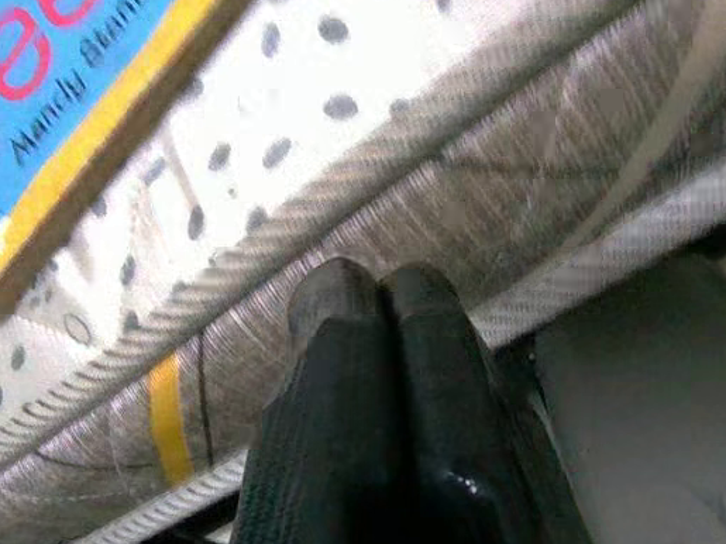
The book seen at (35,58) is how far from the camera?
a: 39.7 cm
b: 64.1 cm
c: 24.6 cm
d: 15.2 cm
d
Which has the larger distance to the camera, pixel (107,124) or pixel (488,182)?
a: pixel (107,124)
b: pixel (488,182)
a
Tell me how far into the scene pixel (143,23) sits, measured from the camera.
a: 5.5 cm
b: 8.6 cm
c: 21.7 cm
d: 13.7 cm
d
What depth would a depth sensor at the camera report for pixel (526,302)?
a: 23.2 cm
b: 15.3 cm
b
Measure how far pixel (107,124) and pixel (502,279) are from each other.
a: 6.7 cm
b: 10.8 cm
b
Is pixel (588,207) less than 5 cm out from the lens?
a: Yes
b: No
b
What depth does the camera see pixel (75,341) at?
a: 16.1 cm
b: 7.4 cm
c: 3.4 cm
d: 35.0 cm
a
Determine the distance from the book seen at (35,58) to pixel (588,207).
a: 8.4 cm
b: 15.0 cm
b
